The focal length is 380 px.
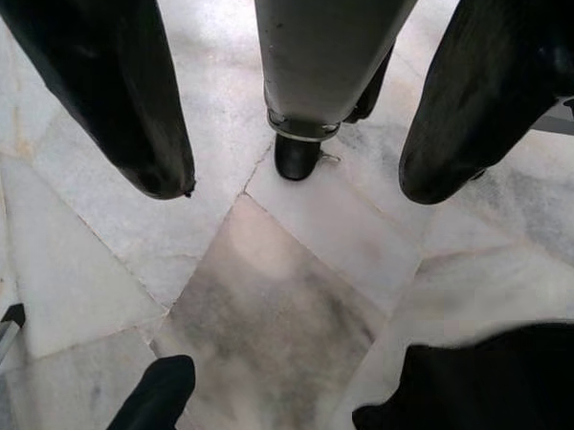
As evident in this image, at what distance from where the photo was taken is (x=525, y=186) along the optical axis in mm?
617

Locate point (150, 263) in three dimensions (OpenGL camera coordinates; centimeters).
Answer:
(-21.9, -7.8, -61.5)

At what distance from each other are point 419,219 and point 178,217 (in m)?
0.388

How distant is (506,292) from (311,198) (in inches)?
13.87

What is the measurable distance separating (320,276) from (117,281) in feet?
1.075

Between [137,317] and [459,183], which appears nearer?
[459,183]

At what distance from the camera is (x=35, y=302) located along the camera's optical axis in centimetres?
61.6

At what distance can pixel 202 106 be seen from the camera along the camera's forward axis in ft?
2.032

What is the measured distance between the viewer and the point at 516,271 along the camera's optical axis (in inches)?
24.12

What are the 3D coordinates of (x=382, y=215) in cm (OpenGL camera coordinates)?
(15.3, -0.1, -61.4)

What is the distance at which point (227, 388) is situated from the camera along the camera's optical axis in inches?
23.83

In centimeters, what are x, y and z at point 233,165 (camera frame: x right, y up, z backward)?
(-8.6, 7.9, -61.8)

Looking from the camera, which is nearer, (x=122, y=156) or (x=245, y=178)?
(x=122, y=156)

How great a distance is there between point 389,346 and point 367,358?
41 millimetres

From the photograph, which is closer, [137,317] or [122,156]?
[122,156]

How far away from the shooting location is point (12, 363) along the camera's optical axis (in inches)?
24.09

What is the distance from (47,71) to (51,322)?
672 mm

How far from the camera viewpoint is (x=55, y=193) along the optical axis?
62.3 cm

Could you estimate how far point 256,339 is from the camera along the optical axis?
0.608m

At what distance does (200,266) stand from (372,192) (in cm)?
30.0

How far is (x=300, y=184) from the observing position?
61.6 centimetres
